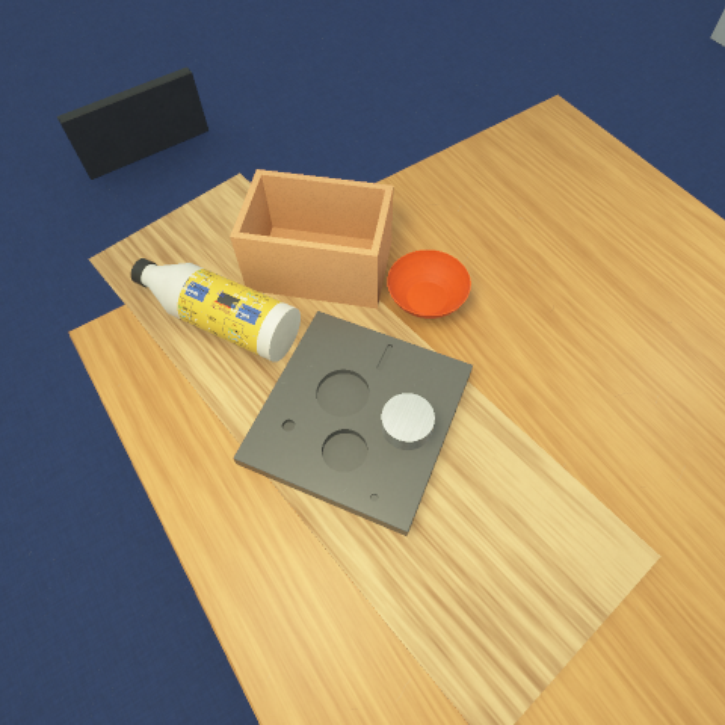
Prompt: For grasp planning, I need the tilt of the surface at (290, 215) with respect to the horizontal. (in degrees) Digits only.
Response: 90

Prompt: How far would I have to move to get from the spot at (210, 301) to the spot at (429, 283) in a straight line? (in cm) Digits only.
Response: 24.8

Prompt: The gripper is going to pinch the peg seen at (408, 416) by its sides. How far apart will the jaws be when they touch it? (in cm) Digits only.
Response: 5.1

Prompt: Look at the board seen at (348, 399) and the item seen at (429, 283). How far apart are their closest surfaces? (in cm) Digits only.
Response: 3.0

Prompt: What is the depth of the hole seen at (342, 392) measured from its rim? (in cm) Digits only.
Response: 0.9

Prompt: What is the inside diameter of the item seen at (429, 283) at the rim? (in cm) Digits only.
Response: 9.0

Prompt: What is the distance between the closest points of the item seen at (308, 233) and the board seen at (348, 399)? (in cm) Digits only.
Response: 2.5

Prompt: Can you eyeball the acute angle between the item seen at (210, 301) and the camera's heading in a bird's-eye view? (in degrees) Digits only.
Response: 60

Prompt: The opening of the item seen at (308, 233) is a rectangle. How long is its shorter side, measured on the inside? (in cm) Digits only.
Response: 8.7

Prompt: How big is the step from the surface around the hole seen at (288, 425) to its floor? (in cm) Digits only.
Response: 0.6

